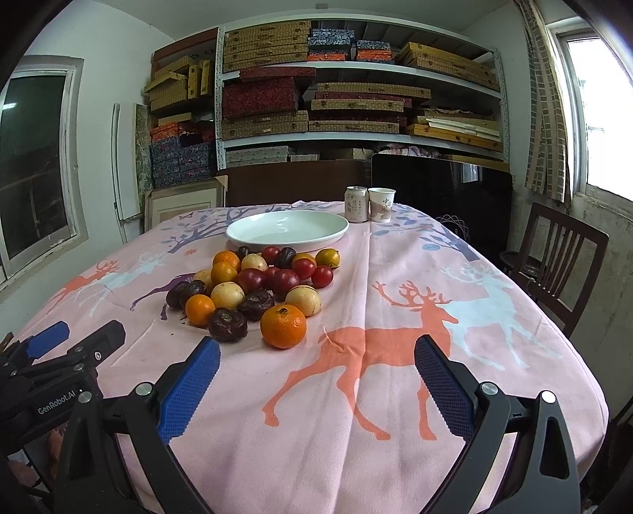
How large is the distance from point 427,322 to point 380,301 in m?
0.066

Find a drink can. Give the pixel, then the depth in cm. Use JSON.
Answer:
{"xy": [356, 204], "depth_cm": 60.7}

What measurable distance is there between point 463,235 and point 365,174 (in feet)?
2.314

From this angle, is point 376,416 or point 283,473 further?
point 376,416

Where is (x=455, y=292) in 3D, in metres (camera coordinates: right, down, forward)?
(0.190, 0.032, 0.300)

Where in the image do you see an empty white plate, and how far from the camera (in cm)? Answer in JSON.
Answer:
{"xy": [287, 230], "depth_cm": 56.2}

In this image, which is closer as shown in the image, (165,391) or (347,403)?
(165,391)

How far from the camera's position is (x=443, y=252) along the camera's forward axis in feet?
1.360

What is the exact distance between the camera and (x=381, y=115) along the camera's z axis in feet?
4.015

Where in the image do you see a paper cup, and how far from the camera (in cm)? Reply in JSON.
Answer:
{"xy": [381, 205], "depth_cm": 59.5}

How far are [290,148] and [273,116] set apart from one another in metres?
0.271

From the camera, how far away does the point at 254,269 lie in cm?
31.4

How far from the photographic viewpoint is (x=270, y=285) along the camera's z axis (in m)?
0.309

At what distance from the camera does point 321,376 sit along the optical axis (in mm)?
190

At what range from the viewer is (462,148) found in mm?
1198

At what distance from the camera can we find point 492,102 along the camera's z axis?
43.14 inches

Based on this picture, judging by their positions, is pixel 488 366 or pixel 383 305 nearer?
pixel 488 366

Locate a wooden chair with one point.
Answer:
(554,261)

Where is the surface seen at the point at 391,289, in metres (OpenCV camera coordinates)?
(0.099, 0.027, 0.319)

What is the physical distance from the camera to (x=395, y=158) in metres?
1.196

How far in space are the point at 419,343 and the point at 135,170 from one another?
1.894 meters
